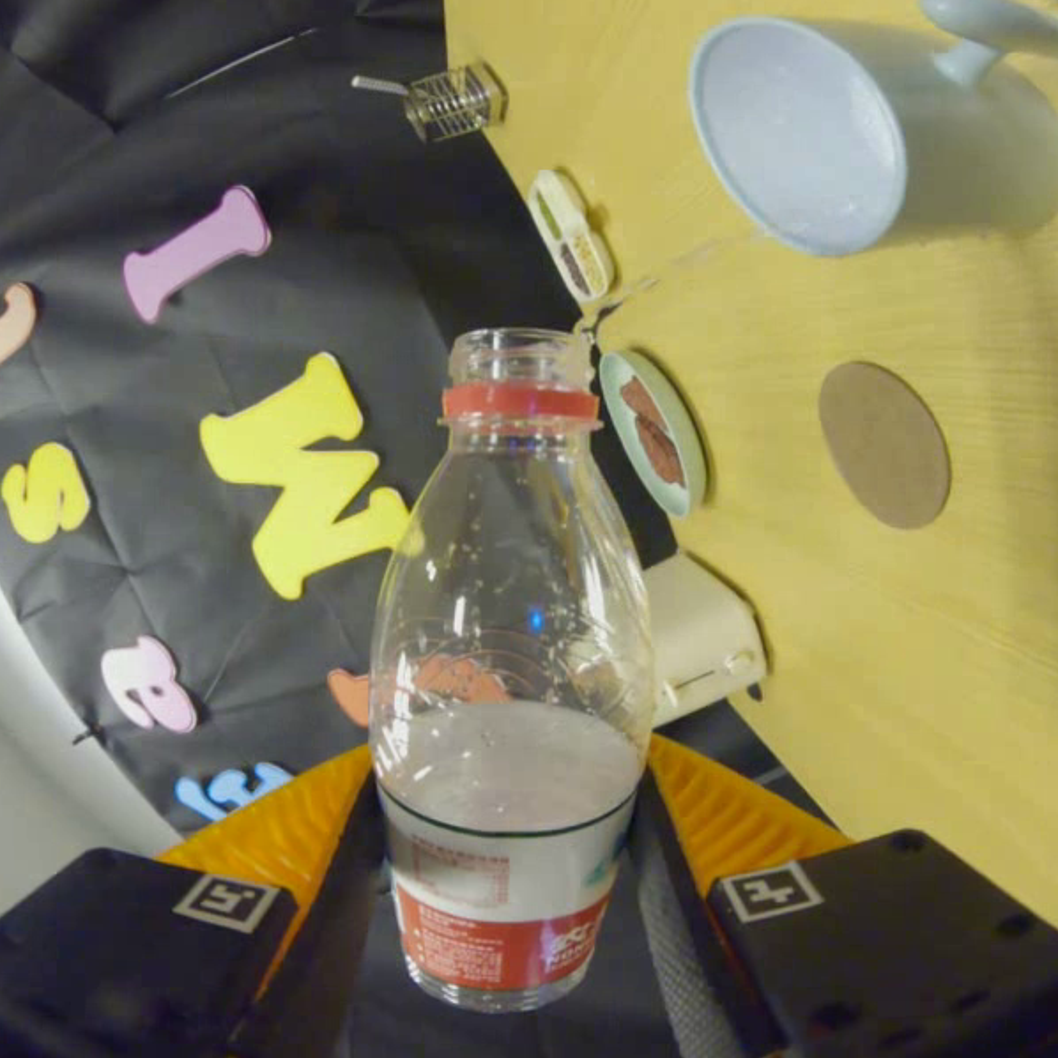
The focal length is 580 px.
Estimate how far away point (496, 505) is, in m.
0.102
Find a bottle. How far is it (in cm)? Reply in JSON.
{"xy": [517, 689], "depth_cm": 9.5}
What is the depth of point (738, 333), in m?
0.358
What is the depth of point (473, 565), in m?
0.100
